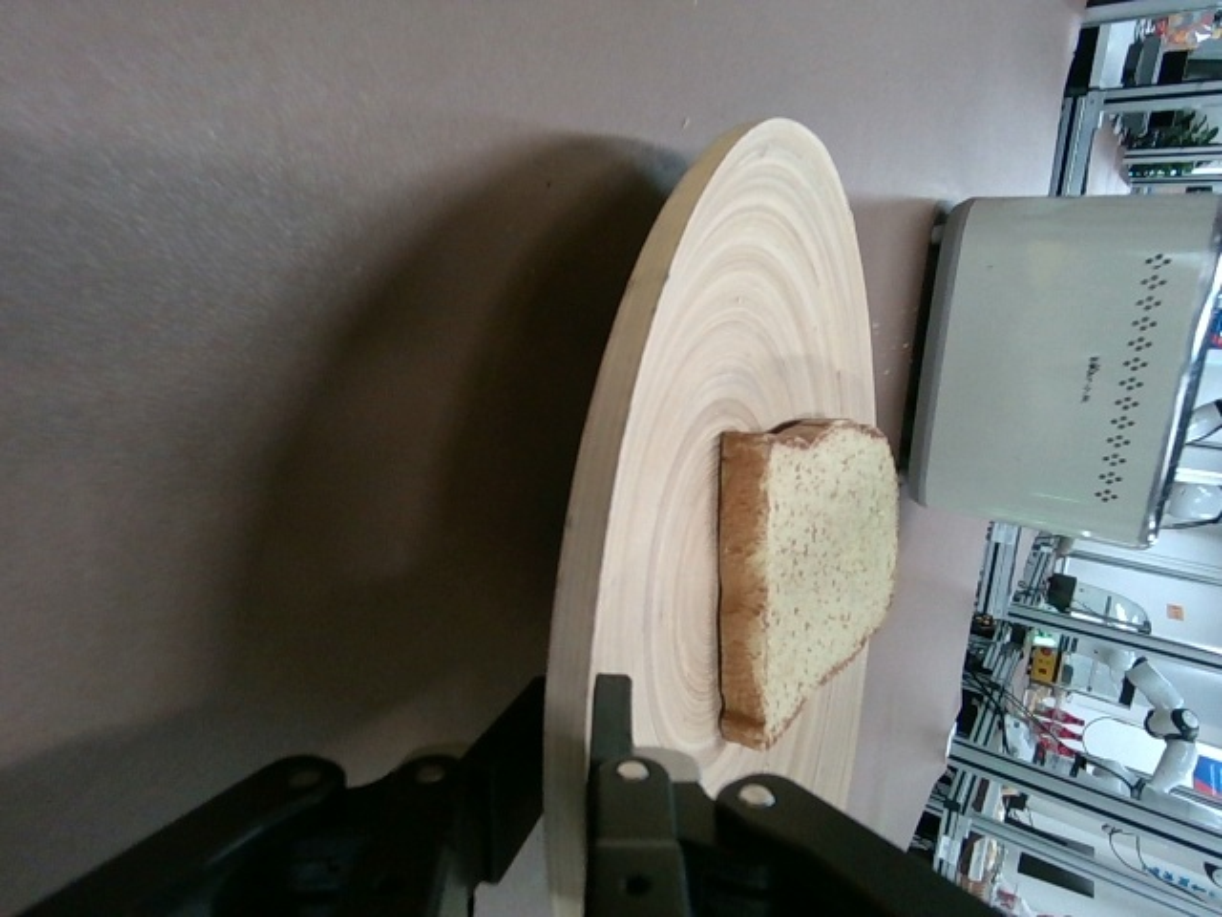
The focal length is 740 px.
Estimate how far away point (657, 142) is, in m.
0.227
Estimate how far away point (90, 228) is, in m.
0.109
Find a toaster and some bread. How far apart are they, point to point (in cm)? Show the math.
Toaster: at (1060, 363), depth ≈ 52.4 cm
Bread: at (810, 574), depth ≈ 27.2 cm
Difference across the image ≈ 27.0 cm
Depth difference = 52.4 - 27.2 = 25.2 cm
Distance = √(difference across the image² + depth difference²) = √(27.0² + 25.2²) = 36.9 cm
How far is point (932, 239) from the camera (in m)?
0.544
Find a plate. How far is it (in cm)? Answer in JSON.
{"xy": [659, 554], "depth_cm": 20.9}
